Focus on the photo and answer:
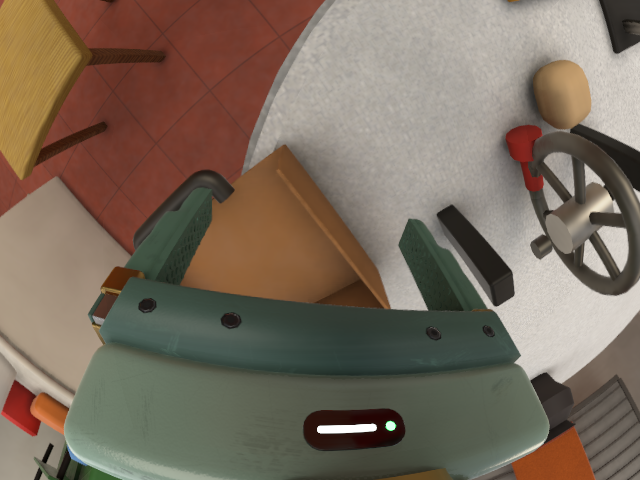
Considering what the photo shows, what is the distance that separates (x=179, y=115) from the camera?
84.5cm

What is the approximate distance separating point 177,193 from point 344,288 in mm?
179

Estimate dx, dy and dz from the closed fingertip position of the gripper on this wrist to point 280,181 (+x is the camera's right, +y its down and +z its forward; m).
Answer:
(-0.026, -0.033, 0.056)

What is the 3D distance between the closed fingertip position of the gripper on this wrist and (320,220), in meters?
0.01

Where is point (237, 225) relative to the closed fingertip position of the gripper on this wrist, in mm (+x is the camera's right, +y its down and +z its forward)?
(-65, 0, 75)

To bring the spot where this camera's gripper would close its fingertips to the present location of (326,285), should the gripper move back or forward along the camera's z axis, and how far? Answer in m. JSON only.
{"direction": "forward", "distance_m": 0.119}

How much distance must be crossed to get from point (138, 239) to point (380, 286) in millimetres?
201

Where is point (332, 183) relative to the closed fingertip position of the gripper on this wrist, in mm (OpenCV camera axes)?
(15, -34, 68)

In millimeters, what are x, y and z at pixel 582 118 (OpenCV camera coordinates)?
(228, -106, 145)

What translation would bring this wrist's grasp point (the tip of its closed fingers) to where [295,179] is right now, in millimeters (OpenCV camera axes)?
(-10, -25, 12)

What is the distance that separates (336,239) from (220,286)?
0.15 meters

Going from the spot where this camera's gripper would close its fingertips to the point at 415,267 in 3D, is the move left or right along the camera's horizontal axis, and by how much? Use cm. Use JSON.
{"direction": "right", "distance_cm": 5.5}

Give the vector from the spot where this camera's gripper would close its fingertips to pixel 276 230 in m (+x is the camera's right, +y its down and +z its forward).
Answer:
(-0.032, 0.004, 0.081)

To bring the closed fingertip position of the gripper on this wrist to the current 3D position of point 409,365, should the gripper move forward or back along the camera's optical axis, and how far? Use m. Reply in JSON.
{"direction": "back", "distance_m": 0.096}

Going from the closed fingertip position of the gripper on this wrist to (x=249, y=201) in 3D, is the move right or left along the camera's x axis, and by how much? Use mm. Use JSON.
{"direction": "left", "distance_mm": 52}

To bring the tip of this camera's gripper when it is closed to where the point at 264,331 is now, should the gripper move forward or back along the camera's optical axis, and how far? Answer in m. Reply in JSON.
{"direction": "back", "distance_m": 0.095}

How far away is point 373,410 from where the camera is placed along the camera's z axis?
0.04 meters

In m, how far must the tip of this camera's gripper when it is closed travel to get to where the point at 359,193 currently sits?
0.09

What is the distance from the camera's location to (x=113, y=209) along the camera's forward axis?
1.02 metres

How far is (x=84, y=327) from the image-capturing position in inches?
29.87
